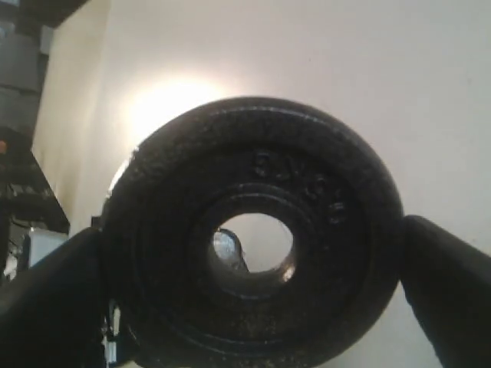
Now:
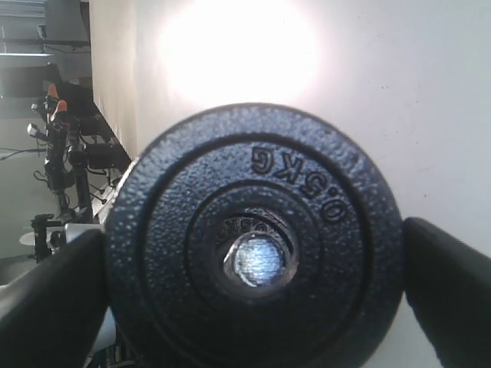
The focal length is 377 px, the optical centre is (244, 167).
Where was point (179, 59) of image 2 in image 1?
[140, 119]
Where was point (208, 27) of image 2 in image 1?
[175, 96]
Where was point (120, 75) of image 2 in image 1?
[72, 128]
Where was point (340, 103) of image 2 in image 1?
hidden
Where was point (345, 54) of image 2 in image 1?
hidden
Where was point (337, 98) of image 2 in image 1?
hidden
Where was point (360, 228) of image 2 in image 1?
moved
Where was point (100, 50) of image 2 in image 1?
[54, 104]
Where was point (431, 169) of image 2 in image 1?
hidden
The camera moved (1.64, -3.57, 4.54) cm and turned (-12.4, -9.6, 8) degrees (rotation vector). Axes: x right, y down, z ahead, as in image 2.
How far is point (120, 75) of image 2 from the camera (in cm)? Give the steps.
Same point in image 1: (72, 128)
Lens distortion: small
Corrected for the turn = (72, 128) rotated by (12.4, 9.6, -8) degrees = (129, 68)
Disparity in x = 129 - 120 = 9 px, too small to triangulate
Depth by eye ~ 121.2 cm
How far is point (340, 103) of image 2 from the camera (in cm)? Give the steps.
Same point in image 1: hidden, so can't triangulate
Depth by eye ~ 29.4 cm
